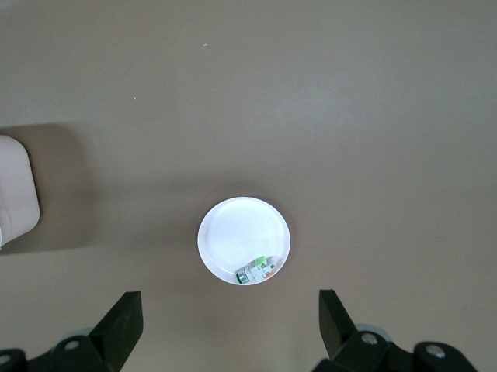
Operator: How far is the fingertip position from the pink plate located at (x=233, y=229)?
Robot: About 0.443 metres
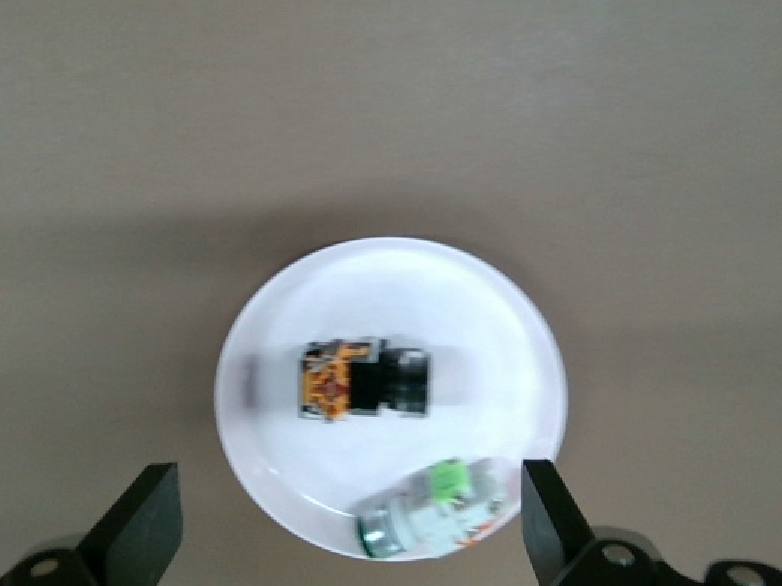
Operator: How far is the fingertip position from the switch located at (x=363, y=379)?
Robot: About 0.125 metres
